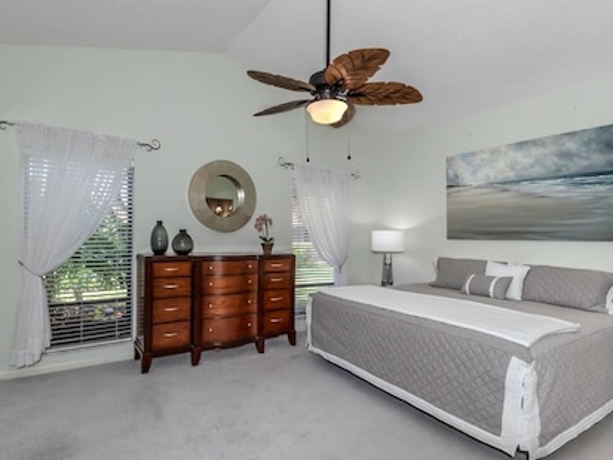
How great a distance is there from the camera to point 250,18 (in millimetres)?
3419

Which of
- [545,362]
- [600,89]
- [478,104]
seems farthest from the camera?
[478,104]

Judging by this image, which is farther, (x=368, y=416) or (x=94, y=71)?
(x=94, y=71)

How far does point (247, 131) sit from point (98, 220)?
6.40 feet

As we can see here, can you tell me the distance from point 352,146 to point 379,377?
10.8ft

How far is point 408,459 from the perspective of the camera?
2071 mm

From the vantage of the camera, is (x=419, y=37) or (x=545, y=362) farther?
(x=419, y=37)

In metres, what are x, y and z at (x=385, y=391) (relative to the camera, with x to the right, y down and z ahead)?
(0.58, 1.25, 2.82)

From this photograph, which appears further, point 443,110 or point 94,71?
point 443,110

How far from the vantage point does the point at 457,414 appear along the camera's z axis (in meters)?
2.29

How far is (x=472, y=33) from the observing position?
11.0 ft

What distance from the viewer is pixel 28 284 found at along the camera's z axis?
2.88 m

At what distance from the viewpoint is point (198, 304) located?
3347mm

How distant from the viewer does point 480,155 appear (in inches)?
170

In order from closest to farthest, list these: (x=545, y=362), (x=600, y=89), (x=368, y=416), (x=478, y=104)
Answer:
(x=545, y=362) → (x=368, y=416) → (x=600, y=89) → (x=478, y=104)

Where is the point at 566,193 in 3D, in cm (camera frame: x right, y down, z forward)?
(231, -30, 368)

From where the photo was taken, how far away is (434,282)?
4257 mm

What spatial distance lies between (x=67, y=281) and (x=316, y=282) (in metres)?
2.96

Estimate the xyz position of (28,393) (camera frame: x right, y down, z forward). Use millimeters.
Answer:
(-2221, 1310, 2562)

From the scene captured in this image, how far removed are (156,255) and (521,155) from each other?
3721mm

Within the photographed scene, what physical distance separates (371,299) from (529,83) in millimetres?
2500

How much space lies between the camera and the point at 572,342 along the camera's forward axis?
2311 millimetres

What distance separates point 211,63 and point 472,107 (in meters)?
2.89
